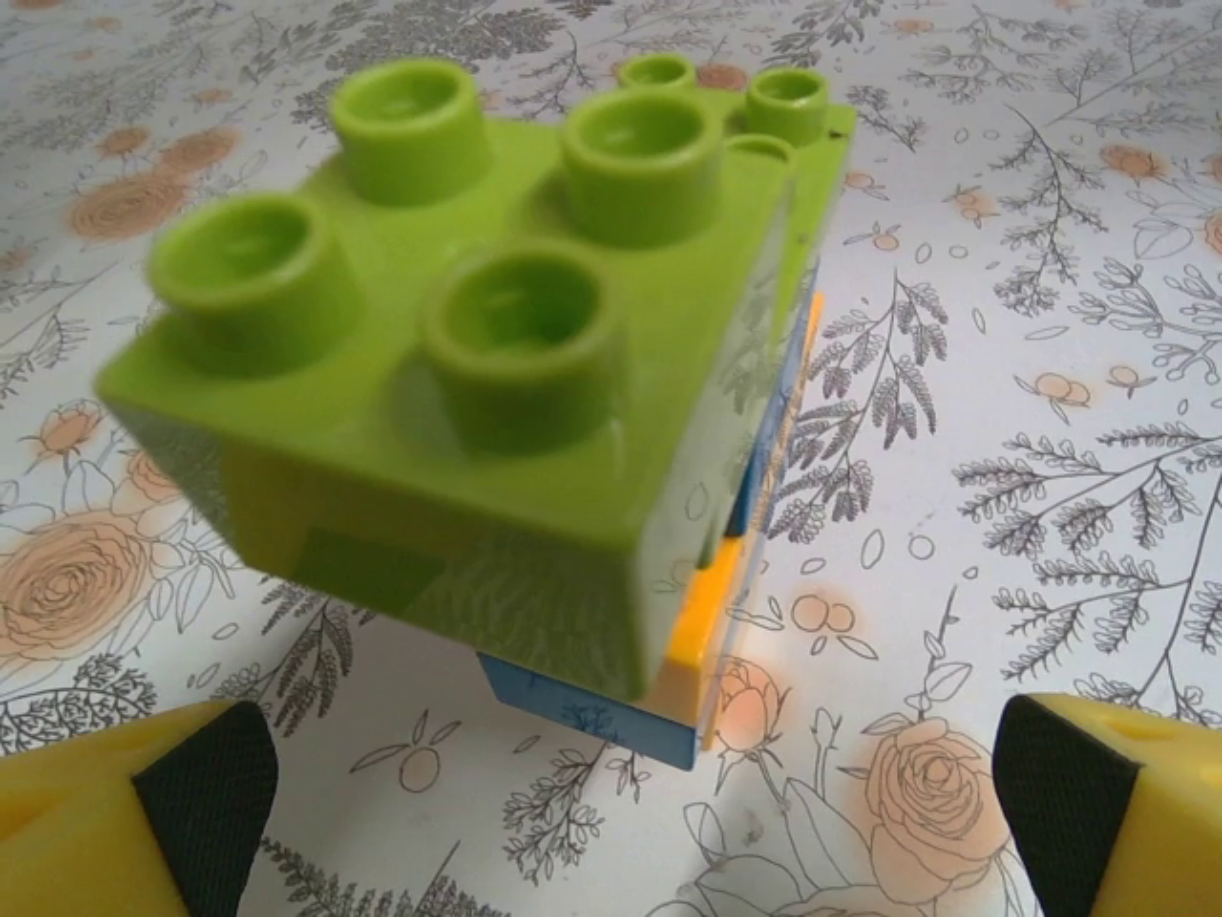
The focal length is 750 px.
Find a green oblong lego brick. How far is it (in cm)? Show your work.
Pixel: (401, 170)
Opposite edges: (393, 62), (428, 203)
Apparent span = sqrt((428 - 393)^2 + (203 - 62)^2) = 145 px
True span ≈ 1.0 cm
Distance from the camera = focal length * true span / apparent span = 750 * 1.0 / 145 = 5.2 cm
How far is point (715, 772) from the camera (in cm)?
14.3
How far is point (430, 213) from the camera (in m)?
0.049
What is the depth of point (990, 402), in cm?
19.8
